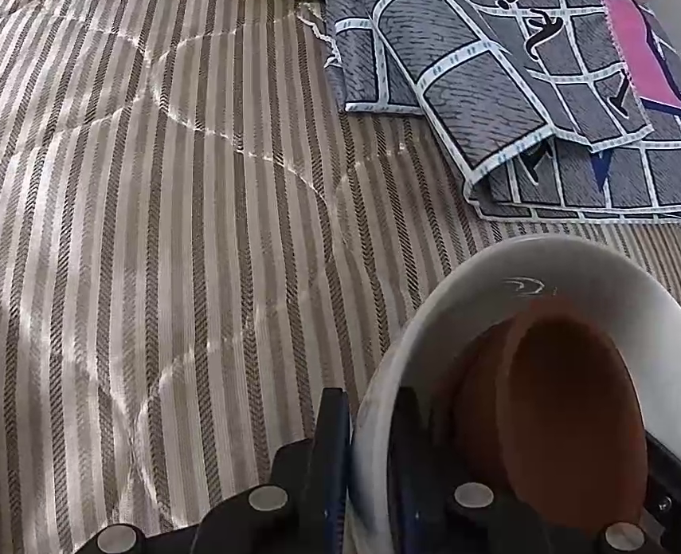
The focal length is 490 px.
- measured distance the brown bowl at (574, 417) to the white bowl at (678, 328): 1.8 in
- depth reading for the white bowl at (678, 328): 5.0 in
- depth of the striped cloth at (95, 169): 6.4 in
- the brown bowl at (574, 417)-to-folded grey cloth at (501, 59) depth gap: 1.6 in
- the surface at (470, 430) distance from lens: 3.8 in
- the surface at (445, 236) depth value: 7.9 in
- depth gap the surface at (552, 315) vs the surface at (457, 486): 1.4 in
